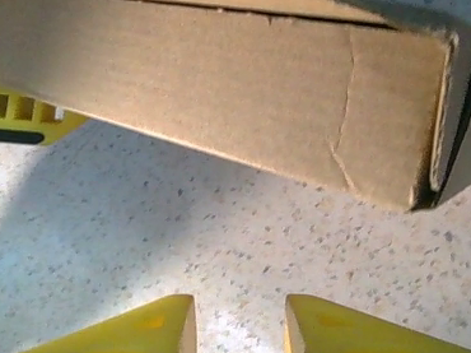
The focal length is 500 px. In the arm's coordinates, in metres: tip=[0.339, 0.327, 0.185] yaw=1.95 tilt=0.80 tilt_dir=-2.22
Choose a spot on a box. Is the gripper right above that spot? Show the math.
Box: pixel (378, 101)
Spot straight below the gripper: (405, 268)
Error right in the picture ~ 0.024 m (measured in the arm's xy plane; from this camera angle, the point appears left of the landing spot)
Error up in the picture ~ 0.043 m
Picture right, in the arm's axes = (cos(yaw), sin(yaw)) = (cos(1.95), sin(1.95)) = (-0.370, 0.929)
Picture up, in the arm's axes = (-sin(yaw), cos(yaw)) = (-0.929, -0.370)
Move = error right * picture right + error up * picture up = 0.024 * (-0.370, 0.929) + 0.043 * (-0.929, -0.370) = (-0.049, 0.006) m
Goal = tip + move = (0.339, 0.327) + (-0.049, 0.006) = (0.290, 0.333) m
Length of the move = sqrt((-0.049)**2 + 0.006**2) = 0.049 m
Lined up (within 0.02 m)? 0.049 >= 0.02, so no
